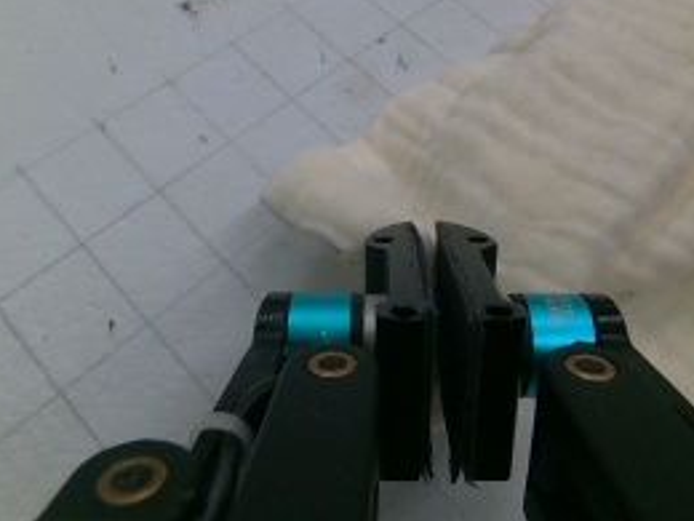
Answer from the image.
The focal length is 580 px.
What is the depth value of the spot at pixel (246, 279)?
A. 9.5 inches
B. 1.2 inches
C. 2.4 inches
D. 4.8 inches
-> D
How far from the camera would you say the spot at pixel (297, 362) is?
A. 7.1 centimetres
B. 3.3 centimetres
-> A
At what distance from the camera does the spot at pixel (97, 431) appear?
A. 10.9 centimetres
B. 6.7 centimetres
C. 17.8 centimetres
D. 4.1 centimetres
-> A
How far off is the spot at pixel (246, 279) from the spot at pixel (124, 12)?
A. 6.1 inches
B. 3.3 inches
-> B
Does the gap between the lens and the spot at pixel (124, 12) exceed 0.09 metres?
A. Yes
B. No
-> A
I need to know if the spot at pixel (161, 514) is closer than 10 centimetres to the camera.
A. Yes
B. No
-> A
